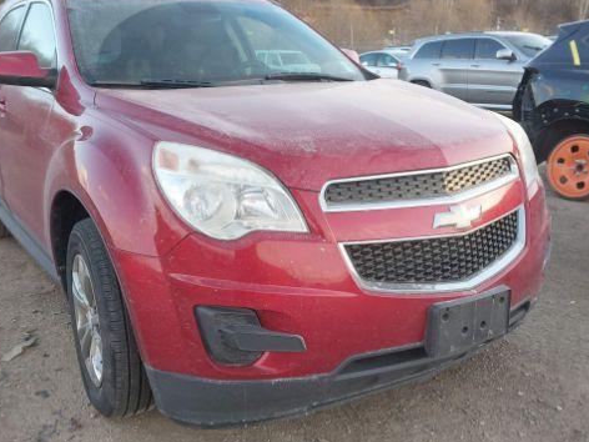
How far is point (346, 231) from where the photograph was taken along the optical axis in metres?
1.84

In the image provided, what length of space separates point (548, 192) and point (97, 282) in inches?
200

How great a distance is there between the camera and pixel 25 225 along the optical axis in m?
3.26

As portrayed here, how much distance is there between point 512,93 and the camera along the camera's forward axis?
10.9 m

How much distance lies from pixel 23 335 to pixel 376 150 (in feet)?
7.20

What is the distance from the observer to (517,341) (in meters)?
3.02

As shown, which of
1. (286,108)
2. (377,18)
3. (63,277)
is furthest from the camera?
(377,18)

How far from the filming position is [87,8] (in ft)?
9.75

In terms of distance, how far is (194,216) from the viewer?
186cm

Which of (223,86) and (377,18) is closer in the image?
(223,86)

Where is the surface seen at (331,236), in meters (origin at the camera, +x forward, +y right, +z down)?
(1.83, 0.11, 0.05)

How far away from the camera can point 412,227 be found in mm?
1902

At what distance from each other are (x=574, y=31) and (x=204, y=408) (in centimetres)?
529

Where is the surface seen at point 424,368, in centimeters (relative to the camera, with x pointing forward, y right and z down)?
(209, 44, 50)

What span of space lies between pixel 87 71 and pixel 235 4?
45.4 inches

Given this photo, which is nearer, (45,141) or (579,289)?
(45,141)

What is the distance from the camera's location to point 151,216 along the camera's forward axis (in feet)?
6.20

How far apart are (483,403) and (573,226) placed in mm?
2923

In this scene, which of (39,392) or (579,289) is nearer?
(39,392)

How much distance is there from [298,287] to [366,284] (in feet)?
0.70

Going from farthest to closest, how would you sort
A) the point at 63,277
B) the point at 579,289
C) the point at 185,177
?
the point at 579,289, the point at 63,277, the point at 185,177

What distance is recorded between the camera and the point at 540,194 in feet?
8.27

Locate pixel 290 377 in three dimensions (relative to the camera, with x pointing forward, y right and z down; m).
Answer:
(1.92, -0.01, 0.49)
